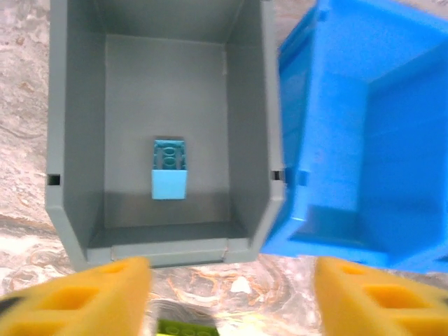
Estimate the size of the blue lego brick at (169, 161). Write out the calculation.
Physical size ~ 6.1 cm
Opposite edges: (169, 139), (169, 199)
Size in the image = 199 - 139 = 60 px
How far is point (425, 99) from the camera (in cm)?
27.1
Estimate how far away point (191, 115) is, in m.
0.300
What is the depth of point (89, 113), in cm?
22.8
